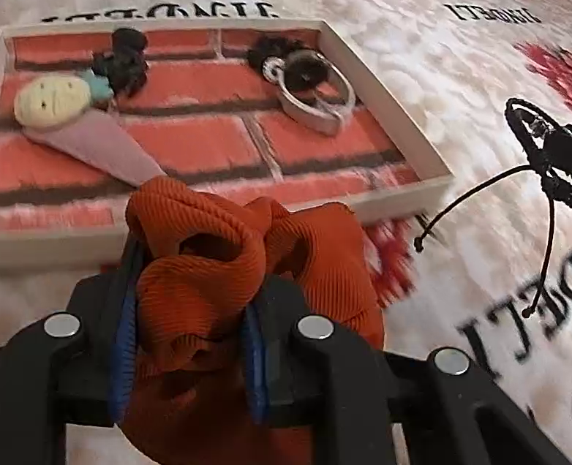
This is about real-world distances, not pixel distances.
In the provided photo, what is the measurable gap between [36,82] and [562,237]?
447mm

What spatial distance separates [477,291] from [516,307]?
0.121ft

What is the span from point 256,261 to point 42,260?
188 millimetres

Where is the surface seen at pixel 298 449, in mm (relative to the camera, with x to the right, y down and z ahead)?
(5, 49, 94)

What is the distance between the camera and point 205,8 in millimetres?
466

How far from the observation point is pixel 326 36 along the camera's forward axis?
44.3 cm

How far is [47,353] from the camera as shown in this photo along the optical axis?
0.067m

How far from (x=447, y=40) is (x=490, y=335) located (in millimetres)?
415

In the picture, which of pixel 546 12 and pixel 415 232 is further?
pixel 546 12

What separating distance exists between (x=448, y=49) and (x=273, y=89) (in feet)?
0.911

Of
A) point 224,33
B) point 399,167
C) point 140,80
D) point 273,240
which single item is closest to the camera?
point 273,240

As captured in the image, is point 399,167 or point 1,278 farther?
point 399,167

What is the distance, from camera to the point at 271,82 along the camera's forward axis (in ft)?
1.306

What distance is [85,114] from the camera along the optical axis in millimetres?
284

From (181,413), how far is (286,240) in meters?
0.048

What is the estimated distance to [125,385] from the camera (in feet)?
0.238

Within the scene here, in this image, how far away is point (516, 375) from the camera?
0.872 ft

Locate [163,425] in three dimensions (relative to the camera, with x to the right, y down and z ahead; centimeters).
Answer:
(-2.5, 4.6, 9.6)

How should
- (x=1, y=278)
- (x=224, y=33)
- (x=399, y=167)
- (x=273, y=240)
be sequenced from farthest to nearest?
(x=224, y=33)
(x=399, y=167)
(x=1, y=278)
(x=273, y=240)

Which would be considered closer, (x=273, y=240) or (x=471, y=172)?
(x=273, y=240)

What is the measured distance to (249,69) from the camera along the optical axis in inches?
15.98

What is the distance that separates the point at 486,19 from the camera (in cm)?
64.4

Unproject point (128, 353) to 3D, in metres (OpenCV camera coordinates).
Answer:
(-0.027, 0.023, 0.077)
